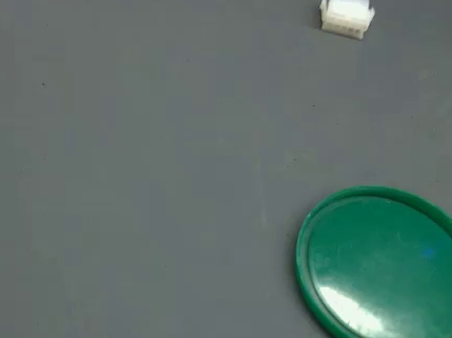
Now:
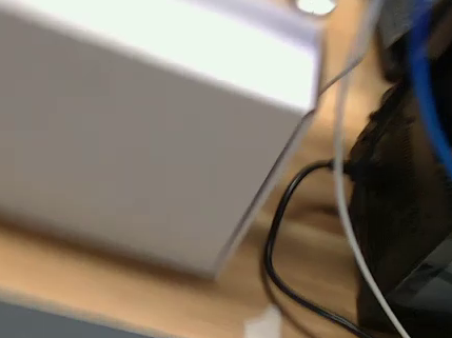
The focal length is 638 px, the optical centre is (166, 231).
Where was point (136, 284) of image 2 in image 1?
out of view
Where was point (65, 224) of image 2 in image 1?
out of view
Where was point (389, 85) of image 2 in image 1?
out of view
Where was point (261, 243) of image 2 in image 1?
out of view
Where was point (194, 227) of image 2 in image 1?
out of view
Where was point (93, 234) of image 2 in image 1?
out of view
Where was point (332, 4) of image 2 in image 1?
out of view
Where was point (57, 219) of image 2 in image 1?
out of view
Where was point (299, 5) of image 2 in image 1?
out of view
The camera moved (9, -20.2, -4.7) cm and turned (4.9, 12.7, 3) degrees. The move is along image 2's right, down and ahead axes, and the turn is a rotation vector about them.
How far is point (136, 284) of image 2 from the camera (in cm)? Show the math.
Same point in image 1: out of view, so can't triangulate
Depth ≈ 50.3 cm
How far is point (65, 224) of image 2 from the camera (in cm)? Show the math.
Same point in image 1: out of view, so can't triangulate
Depth ≈ 49.9 cm
